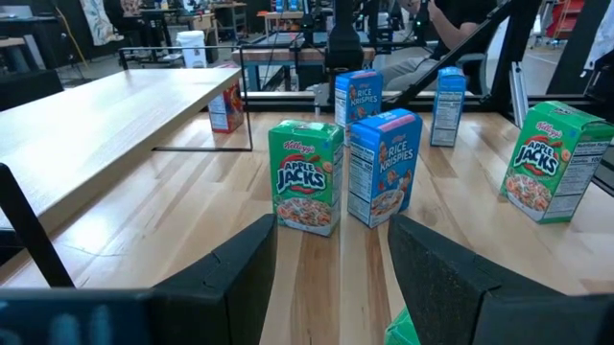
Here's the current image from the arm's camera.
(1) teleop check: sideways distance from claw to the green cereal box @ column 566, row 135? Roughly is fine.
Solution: 26 cm right, more or less.
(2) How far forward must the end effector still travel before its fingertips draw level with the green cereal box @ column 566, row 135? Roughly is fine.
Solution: The green cereal box @ column 566, row 135: 22 cm.
